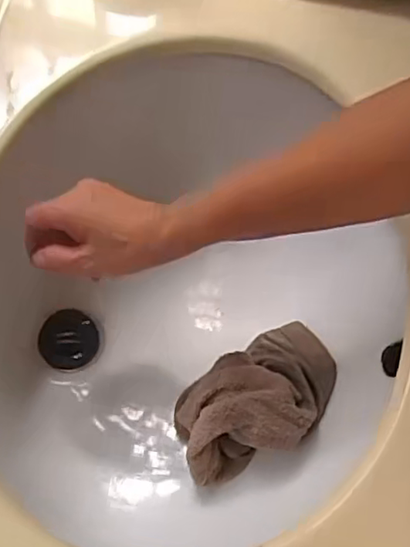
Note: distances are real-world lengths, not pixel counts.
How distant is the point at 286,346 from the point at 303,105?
193 millimetres

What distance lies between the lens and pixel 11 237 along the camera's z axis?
1.977ft

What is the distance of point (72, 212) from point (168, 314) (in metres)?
0.202

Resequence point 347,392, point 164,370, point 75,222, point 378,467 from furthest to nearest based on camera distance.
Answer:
point 164,370, point 347,392, point 75,222, point 378,467

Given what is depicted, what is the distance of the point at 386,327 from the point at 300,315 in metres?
0.082

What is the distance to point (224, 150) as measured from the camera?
572 millimetres

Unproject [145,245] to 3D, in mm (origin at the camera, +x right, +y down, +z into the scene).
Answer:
(-42, -17, 428)

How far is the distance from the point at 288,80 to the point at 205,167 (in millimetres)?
100

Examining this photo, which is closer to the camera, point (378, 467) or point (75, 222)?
point (378, 467)

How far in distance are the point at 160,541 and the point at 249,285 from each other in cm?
27.0

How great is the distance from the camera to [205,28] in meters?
0.516

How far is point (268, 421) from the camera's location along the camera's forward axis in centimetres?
45.3

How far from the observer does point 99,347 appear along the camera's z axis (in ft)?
1.939

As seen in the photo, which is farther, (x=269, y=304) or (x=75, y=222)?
(x=269, y=304)

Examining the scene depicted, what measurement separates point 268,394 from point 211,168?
0.746 feet

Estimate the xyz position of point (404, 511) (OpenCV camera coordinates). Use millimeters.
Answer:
(130, 153, 375)

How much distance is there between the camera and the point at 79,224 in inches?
17.04

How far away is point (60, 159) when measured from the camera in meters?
0.578

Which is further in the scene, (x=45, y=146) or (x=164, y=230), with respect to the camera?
(x=45, y=146)

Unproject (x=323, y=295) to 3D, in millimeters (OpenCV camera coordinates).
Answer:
(115, 26, 612)

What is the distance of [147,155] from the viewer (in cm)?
57.9

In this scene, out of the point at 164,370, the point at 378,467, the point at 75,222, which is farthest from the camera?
the point at 164,370

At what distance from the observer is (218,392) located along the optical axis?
1.540 feet
